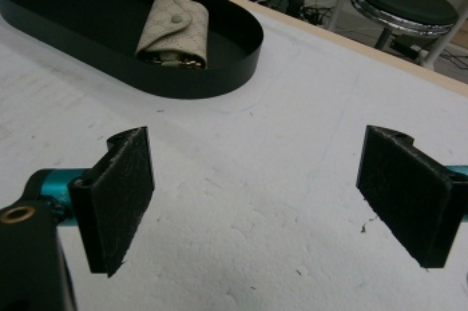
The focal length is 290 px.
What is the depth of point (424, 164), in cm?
8.3
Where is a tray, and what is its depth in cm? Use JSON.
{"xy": [91, 28], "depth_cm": 30.3}
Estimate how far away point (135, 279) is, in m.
0.154
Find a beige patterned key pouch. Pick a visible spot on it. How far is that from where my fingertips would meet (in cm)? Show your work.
Where the fingertips would meet: pixel (254, 182), depth ≈ 11.2 cm
Beige patterned key pouch: pixel (173, 44), depth ≈ 25.4 cm
Ahead = object depth - fingertip depth = 25.4 - 11.2 = 14.2 cm
Right of the fingertips ≈ -6.0 cm
Down from the fingertips ≈ -11.1 cm
Straight-line distance = √(ahead² + right² + down²) = √(14.2² + (-6.0)² + (-11.1)²) = 19.0 cm
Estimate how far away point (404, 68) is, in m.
0.354
